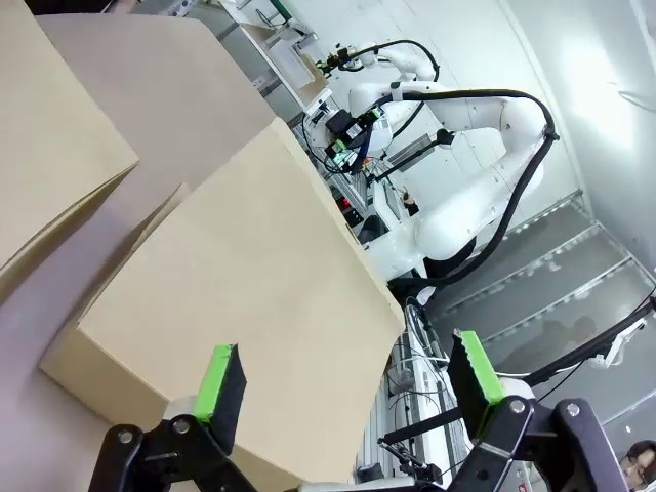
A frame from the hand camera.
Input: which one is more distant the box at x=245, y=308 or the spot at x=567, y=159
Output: spot at x=567, y=159
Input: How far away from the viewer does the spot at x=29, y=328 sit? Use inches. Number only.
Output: 7.7
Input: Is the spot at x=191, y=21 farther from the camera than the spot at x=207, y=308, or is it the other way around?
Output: spot at x=191, y=21
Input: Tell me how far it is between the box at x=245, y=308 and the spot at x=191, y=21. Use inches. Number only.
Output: 31.6
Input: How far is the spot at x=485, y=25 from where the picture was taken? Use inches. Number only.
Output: 103.9
